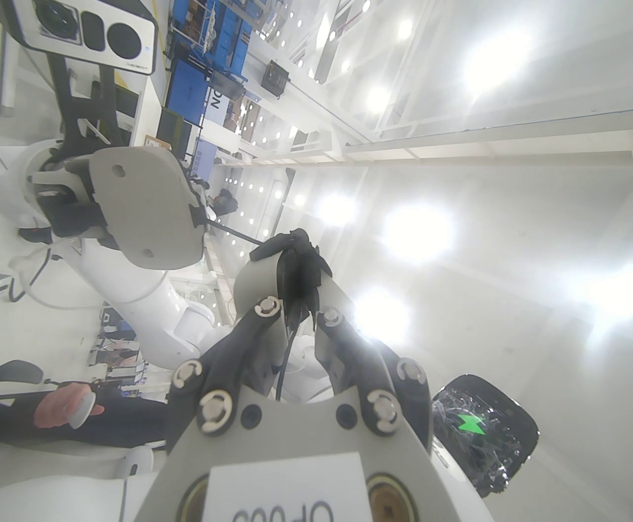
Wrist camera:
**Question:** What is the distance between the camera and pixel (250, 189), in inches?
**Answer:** That's 282.6 in.

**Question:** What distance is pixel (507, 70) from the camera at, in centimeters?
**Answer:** Close to 391.3 cm.

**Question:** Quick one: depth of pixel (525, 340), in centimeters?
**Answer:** 402.3 cm.

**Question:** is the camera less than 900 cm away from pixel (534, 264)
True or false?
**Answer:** true

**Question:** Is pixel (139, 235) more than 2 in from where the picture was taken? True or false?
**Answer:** true

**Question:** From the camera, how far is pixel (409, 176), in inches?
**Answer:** Estimated at 193.3 in.

